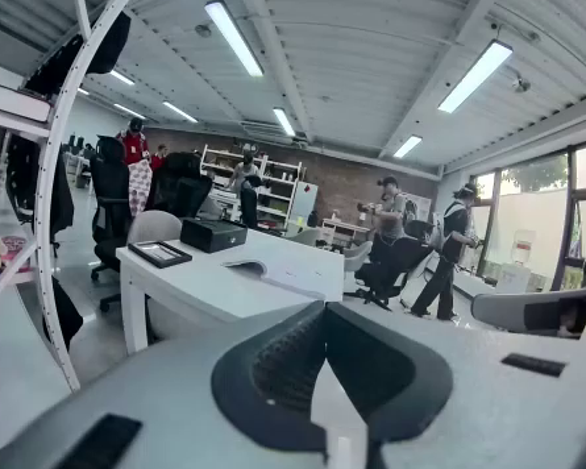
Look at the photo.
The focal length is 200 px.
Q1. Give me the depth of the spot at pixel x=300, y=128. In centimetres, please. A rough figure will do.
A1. 434 cm

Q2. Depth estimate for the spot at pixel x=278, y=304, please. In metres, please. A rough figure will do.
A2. 0.45 m

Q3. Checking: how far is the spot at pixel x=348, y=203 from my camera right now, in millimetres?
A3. 4694 mm

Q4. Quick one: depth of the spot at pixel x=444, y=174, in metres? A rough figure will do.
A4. 4.02 m

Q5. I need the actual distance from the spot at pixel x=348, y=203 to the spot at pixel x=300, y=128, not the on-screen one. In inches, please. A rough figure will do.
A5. 86 in

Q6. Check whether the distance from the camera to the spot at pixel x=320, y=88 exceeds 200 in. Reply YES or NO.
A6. NO

